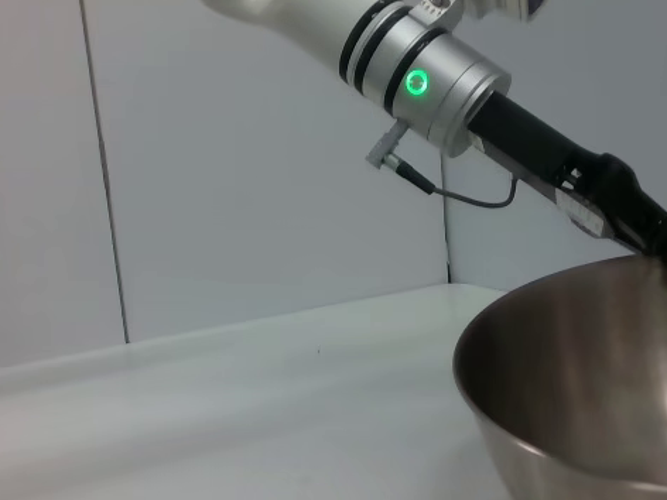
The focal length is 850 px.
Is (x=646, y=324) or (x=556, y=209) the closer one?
(x=646, y=324)

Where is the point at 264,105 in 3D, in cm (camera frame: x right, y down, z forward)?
(-7.5, -15.9, 93.7)

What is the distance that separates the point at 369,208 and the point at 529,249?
19.3 centimetres

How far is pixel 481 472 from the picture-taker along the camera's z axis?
19.38 inches

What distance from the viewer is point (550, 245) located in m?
0.900

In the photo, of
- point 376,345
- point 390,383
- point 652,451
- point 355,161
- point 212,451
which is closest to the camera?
point 652,451

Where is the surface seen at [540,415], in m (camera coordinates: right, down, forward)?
(0.111, 0.089, 0.460)

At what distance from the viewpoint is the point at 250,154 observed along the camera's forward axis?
3.069 ft

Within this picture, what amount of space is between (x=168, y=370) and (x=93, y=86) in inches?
11.77

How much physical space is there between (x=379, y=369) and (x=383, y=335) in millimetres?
121

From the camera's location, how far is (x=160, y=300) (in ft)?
3.000

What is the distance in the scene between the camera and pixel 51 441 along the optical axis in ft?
2.014

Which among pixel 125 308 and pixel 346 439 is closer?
pixel 346 439

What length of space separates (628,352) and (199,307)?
1.803ft

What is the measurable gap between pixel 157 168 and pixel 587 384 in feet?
1.817

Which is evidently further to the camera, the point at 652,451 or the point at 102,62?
the point at 102,62

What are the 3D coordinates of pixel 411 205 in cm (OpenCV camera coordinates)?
(9.5, -5.4, 103.1)

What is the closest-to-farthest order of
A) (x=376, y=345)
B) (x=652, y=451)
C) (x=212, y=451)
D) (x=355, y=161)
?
(x=652, y=451)
(x=212, y=451)
(x=376, y=345)
(x=355, y=161)

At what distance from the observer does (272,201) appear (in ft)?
3.123

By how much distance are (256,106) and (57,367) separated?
34.2 cm

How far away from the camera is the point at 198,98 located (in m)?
0.904

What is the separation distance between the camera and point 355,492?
480 millimetres

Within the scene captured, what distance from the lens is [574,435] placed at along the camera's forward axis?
1.506 feet
